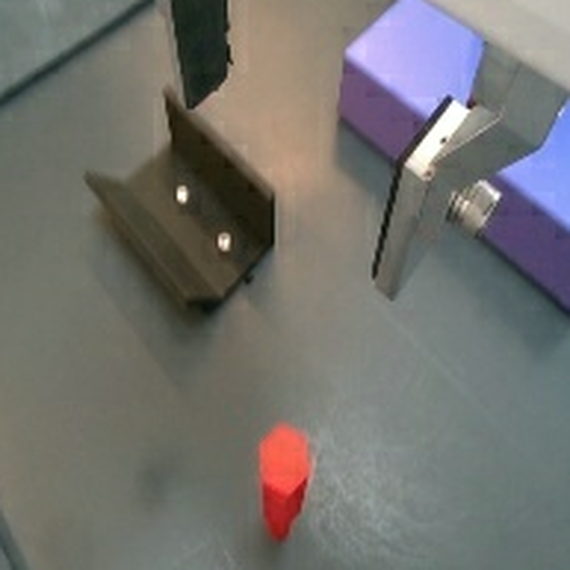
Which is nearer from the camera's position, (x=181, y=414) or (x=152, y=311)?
(x=181, y=414)

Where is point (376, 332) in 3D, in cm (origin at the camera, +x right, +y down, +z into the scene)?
(6.5, 2.5, 33.5)

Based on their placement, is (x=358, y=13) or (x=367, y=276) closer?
(x=367, y=276)

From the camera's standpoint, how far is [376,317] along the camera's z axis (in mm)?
340

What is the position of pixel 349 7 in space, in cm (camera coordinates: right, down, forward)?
(7.0, -22.4, 48.9)

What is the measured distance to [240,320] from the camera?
0.334m

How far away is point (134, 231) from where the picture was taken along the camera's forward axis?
31.6 centimetres

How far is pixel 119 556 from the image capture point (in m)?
0.268

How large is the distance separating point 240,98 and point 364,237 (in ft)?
0.517

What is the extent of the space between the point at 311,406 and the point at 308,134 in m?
0.190

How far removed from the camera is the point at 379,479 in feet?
0.963

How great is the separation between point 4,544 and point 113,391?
0.090 m

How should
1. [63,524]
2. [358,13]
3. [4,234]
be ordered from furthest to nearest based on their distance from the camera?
[358,13] → [4,234] → [63,524]

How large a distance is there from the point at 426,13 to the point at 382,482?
0.298 m

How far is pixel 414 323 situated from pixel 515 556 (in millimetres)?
123

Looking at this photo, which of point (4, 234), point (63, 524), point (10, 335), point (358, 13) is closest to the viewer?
point (63, 524)

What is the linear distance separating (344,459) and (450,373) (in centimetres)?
8.9

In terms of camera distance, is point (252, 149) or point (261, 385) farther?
point (252, 149)

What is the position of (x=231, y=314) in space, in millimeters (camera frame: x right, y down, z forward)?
(-39, 16, 335)

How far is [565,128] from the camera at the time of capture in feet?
1.143

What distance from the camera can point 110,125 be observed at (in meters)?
0.407

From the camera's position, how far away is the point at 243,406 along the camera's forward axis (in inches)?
12.15

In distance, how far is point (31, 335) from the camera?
0.321m
